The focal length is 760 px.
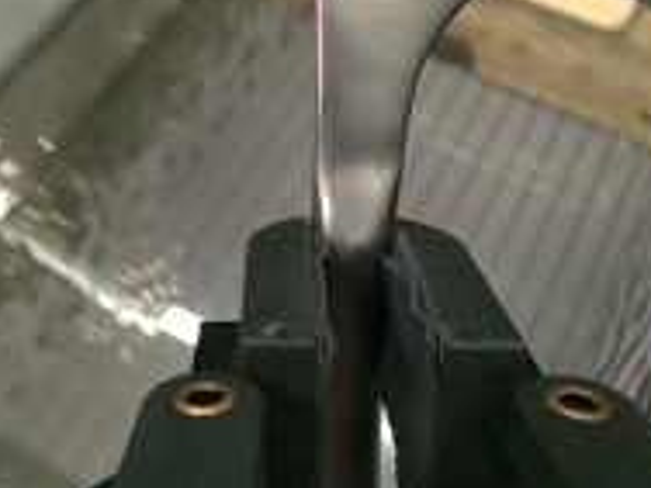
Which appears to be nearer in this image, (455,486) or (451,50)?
(455,486)

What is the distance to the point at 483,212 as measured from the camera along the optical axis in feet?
0.88

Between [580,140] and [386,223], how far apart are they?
0.21 m

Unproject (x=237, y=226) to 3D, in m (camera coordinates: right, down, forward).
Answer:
(-0.031, -0.006, 0.258)

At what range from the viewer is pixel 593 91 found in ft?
0.92

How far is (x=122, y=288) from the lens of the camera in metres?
0.24

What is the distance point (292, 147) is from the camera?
276 mm

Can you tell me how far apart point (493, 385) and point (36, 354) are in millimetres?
194

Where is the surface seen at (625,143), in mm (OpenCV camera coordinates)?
(109, -37, 283)

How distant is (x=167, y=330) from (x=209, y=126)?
8.1cm

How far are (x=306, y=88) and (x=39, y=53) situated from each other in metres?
0.11

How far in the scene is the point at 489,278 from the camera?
0.840 ft

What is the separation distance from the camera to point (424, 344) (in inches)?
3.10

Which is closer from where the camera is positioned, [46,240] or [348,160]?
[348,160]

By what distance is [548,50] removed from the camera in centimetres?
27.7

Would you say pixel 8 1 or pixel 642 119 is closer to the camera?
pixel 642 119

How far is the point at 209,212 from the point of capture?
26.0 cm

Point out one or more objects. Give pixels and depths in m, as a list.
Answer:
- knife (386,19): 0.086 m
